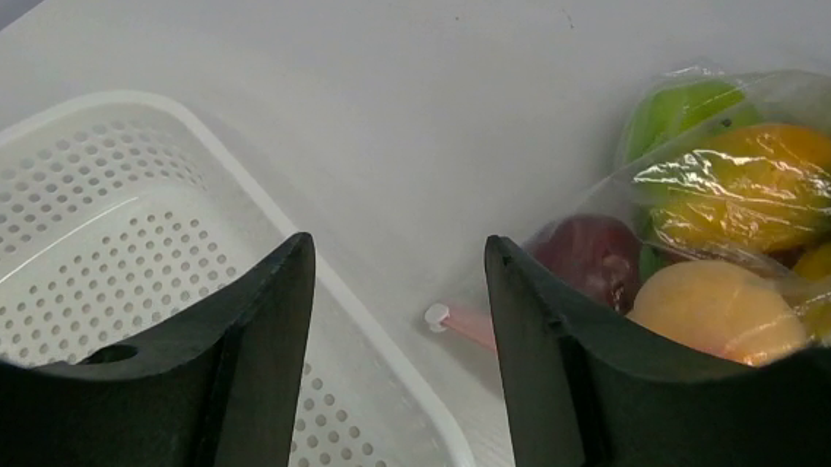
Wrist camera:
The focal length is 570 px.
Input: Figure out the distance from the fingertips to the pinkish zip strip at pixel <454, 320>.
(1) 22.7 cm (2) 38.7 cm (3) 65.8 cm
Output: 1
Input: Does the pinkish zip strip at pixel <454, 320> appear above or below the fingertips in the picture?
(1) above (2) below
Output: 2
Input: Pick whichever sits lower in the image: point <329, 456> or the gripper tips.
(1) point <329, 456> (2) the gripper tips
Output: 1
